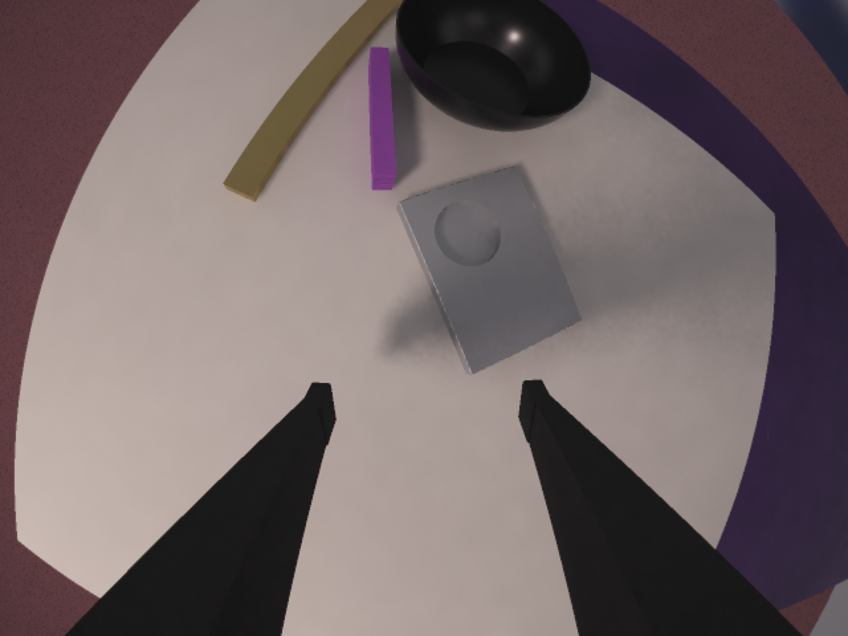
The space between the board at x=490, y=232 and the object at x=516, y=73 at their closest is 1.8 cm.
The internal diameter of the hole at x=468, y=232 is 3.3 cm.
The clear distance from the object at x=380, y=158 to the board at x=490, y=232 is 1.0 cm.
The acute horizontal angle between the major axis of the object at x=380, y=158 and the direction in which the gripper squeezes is 86 degrees.
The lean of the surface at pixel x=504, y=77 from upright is 90 degrees.
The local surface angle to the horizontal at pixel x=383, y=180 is 89 degrees.
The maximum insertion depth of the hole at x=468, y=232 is 0.6 cm.
